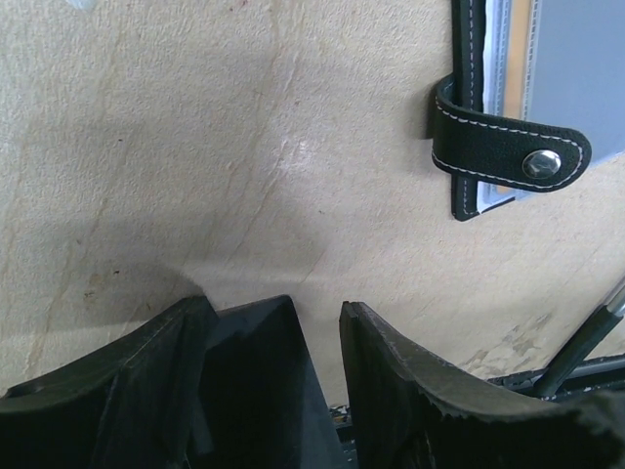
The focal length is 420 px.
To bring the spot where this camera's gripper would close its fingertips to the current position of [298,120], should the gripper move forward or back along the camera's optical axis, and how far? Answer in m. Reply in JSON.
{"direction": "back", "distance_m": 0.024}

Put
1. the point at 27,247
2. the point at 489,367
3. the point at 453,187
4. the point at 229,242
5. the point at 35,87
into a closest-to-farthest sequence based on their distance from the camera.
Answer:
the point at 35,87, the point at 27,247, the point at 229,242, the point at 453,187, the point at 489,367

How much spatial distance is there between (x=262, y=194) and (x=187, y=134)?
0.030 meters

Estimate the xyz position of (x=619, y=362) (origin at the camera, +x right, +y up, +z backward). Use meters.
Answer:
(0.254, -0.105, -0.353)

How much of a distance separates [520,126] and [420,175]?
4.1 centimetres

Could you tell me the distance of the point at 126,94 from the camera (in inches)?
4.00

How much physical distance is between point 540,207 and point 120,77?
0.579 feet

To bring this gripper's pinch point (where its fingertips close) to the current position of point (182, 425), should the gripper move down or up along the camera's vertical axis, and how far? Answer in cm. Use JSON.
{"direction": "down", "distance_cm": 2.6}

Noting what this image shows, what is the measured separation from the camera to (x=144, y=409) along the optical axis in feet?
0.271

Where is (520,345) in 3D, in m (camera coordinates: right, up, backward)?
(0.131, -0.070, -0.266)

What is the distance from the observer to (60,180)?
0.351 ft

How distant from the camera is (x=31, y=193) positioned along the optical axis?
106 millimetres

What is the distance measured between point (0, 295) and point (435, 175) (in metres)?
0.147

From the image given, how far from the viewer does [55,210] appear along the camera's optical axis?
111mm

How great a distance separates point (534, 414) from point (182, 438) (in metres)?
0.099

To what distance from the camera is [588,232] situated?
218mm

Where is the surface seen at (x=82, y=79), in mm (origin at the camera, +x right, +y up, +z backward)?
(-54, 36, -96)

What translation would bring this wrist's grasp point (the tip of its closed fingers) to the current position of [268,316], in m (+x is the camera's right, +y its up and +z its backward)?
(-0.003, -0.005, -0.010)

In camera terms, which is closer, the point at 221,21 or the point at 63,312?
the point at 221,21

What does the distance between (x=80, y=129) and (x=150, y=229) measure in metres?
0.035

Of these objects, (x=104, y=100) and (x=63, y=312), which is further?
(x=63, y=312)

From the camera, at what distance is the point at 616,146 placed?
0.549 ft

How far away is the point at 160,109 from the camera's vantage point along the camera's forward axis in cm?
10.7

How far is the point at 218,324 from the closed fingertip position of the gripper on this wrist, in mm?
21

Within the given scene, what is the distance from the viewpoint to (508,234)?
19.4 cm

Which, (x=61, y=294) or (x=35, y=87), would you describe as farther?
(x=61, y=294)

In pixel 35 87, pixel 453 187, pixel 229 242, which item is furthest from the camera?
pixel 453 187
